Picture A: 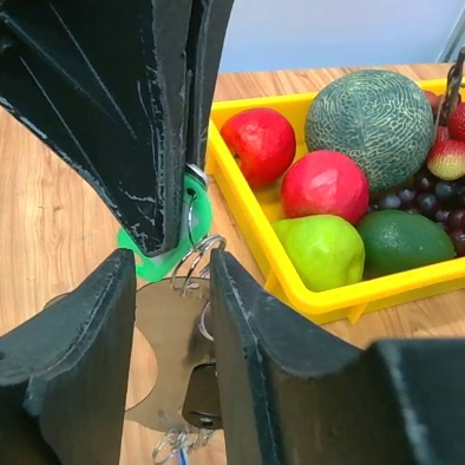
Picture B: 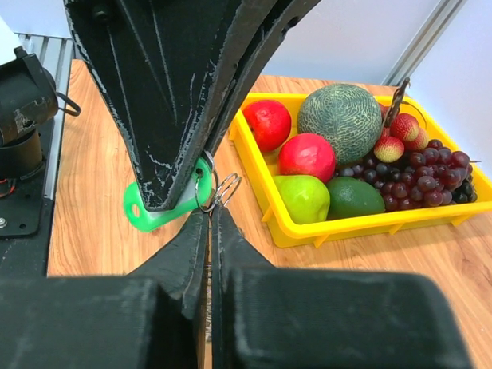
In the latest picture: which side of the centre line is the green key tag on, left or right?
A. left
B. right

A

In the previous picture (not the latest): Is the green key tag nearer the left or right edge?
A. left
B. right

A

